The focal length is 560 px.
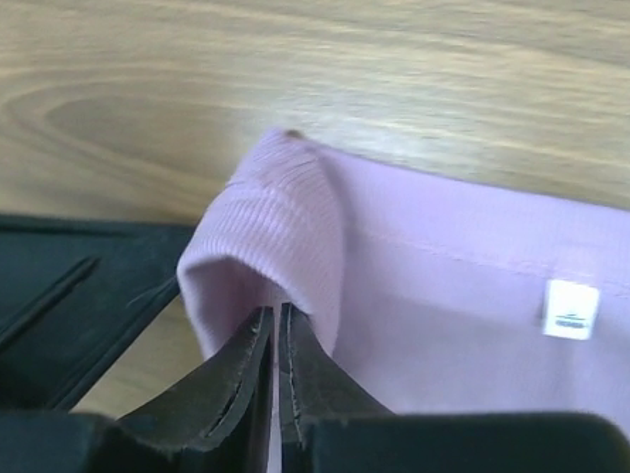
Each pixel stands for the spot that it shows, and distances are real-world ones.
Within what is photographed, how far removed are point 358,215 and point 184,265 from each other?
0.059 metres

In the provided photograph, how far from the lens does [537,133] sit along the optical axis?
0.517 ft

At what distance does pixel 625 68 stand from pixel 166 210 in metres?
0.151

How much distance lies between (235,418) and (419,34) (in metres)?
0.130

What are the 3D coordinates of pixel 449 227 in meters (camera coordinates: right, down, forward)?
(0.040, -0.003, 0.168)

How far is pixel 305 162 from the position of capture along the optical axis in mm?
168

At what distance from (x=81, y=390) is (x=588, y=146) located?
5.81 inches

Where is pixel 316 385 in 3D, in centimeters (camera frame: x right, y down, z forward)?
(0.0, 2.4, 9.1)

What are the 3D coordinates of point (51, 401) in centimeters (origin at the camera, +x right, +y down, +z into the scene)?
(-6.6, 4.1, 13.6)

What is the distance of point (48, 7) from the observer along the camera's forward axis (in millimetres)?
216

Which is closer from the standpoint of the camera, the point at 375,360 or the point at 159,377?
the point at 375,360

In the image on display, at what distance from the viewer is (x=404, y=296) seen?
0.574ft

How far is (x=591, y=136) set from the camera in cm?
15.3

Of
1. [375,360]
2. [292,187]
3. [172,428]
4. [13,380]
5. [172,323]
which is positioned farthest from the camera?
[172,323]

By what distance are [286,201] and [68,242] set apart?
0.061 meters

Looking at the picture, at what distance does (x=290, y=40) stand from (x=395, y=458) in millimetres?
167

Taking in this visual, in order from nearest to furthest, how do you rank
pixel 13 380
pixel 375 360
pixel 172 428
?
pixel 172 428
pixel 13 380
pixel 375 360

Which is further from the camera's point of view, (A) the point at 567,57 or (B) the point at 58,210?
(B) the point at 58,210

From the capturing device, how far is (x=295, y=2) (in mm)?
180

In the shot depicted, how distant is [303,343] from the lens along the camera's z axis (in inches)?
4.49

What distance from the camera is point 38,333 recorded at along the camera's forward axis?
0.460 feet

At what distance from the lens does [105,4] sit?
20.6cm

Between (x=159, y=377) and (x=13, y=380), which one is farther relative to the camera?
(x=159, y=377)
